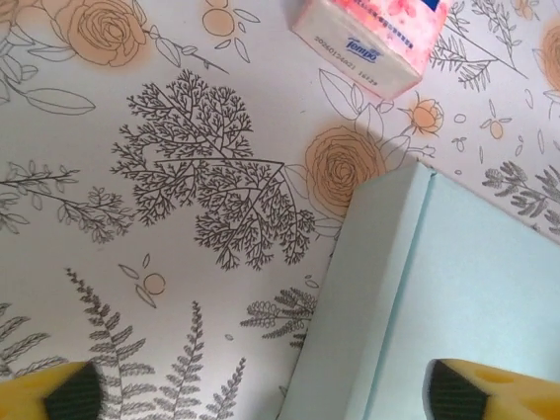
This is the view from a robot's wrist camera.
[request] If this image were split down the middle into two tiles, which tile would lack the pink tissue packet at x=378, y=42, left or right?
A: left
B: right
[reply] A
[request] Of the left or right border of the picture, which does the pale teal paper box at x=436, y=276 sit nearer to?
A: left
B: right
[reply] B
[request] If I slice the image with a vertical cut through the gripper, which piece, right or left, would not contain the pink tissue packet at x=378, y=42?
A: right
B: left
[reply] B
